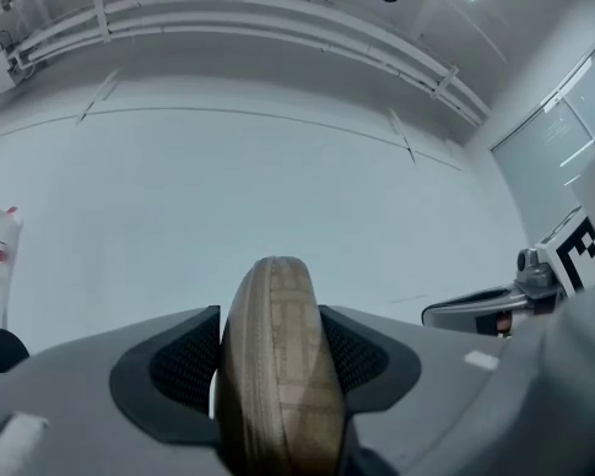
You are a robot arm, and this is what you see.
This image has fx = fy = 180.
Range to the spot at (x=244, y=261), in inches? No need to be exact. 27 inches
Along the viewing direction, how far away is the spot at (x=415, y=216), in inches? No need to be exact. 42 inches
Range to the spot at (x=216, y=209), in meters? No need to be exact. 0.71 meters
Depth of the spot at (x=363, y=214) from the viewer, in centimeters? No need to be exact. 93 centimeters
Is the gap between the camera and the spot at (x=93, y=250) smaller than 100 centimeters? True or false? True
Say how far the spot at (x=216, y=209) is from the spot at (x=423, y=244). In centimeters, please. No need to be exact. 112 centimeters
